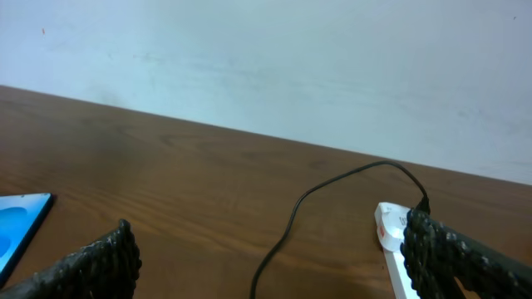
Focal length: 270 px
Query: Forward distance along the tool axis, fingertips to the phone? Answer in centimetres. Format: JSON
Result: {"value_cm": 22.5}
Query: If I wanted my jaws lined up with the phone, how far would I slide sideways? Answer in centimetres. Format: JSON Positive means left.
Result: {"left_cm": 32.9}
